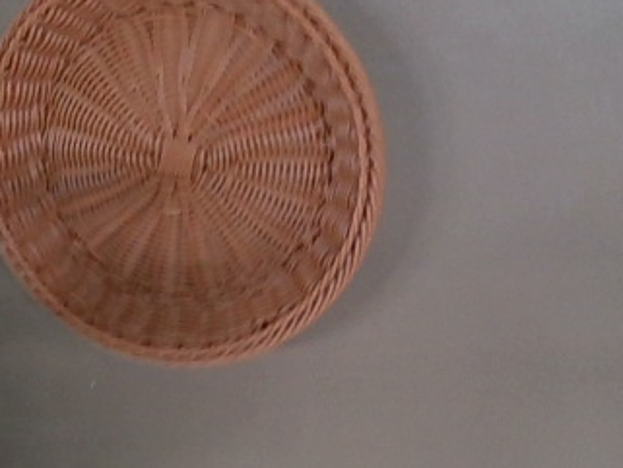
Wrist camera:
distance camera to the spot at pixel column 321, row 179:
21.6 in.
the spot at pixel column 4, row 241 depth estimate:
21.1 in.
the spot at pixel column 495, row 214 camera range:
22.2 in.
